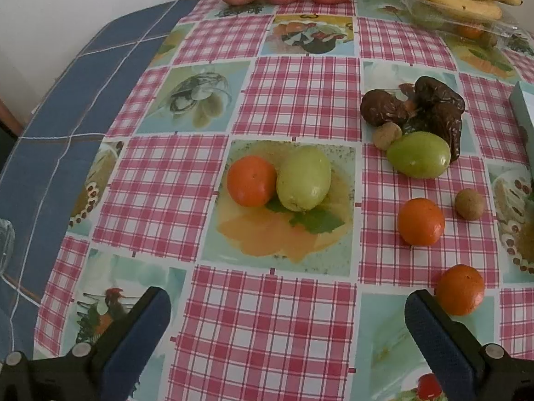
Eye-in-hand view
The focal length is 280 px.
Would the green fruit near (304, 176) have to move rightward in the image to sit directly above or below the orange near (419, 217)?
=> Yes.
If a person has spotted the green fruit near (304, 176), is looking rightward in the picture the right advice for finding the small brown fruit near (468, 203)?
=> Yes.
